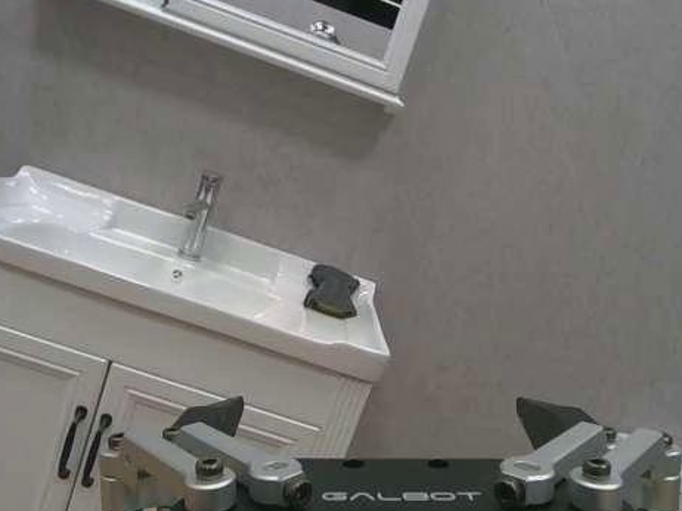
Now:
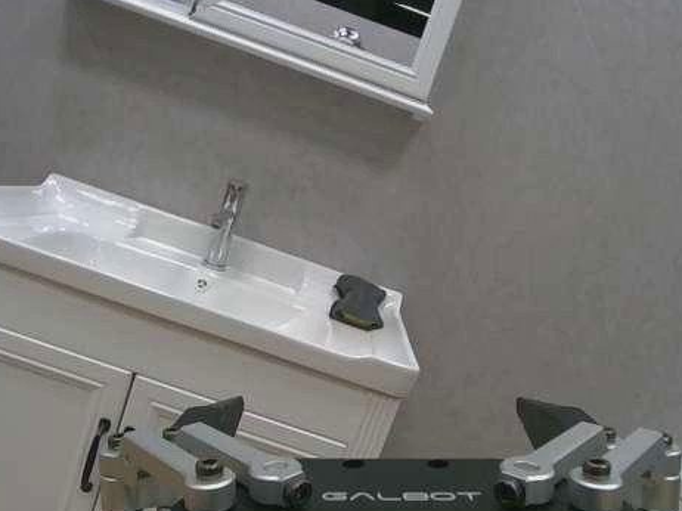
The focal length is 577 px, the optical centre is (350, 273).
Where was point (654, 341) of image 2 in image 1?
[619, 328]
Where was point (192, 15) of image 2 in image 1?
[165, 7]
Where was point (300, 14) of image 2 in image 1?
[275, 6]
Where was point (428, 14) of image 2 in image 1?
[400, 7]
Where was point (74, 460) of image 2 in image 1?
[51, 447]
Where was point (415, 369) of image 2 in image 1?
[387, 355]
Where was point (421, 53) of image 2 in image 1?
[392, 47]
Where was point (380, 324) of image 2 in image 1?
[353, 312]
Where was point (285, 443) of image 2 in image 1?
[263, 429]
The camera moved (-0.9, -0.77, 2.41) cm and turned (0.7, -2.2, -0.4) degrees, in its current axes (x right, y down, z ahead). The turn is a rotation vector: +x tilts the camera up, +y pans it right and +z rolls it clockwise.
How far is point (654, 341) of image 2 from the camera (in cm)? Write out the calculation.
In image 1: (619, 328)
Lens distortion: small
Corrected for the turn = (619, 328) rotated by (-0.7, 2.2, 0.4) degrees = (646, 338)
Shift in x = 646 - 654 = -8 px, too small to triangulate
Estimated depth ≈ 131.8 cm
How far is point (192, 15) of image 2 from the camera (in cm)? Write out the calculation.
In image 1: (165, 7)
Lens distortion: small
Corrected for the turn = (165, 7) rotated by (-0.7, 2.2, 0.4) degrees = (192, 17)
Shift in y = 17 - 15 = 2 px, too small to triangulate
Estimated depth ≈ 108.9 cm
